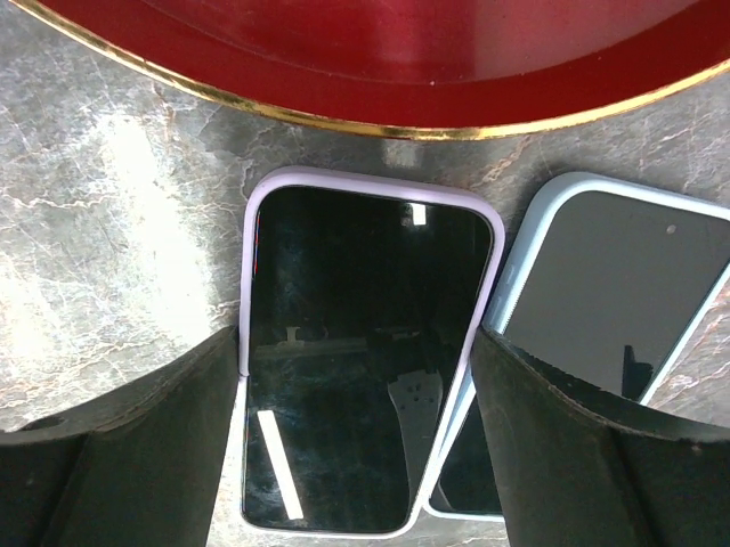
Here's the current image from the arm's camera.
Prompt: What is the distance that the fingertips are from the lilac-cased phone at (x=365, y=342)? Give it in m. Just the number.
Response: 0.005

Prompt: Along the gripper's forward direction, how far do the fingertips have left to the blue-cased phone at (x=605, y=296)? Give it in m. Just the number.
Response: 0.009

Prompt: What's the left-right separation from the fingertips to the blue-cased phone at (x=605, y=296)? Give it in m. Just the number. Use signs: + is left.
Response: -0.083

